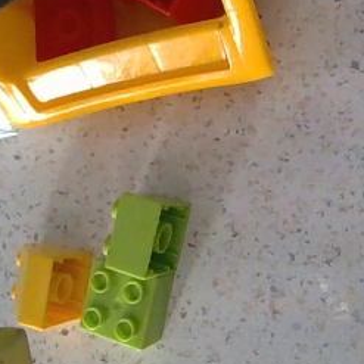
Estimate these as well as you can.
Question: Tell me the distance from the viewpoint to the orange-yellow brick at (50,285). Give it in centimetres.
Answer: 25.3 centimetres

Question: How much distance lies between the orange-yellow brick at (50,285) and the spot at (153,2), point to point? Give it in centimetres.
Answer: 12.7 centimetres

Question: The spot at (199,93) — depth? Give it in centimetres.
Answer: 26.0 centimetres

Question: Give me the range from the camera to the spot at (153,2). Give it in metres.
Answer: 0.222 metres

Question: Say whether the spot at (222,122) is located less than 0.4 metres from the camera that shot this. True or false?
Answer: True

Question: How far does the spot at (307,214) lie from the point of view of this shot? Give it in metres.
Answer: 0.239 metres

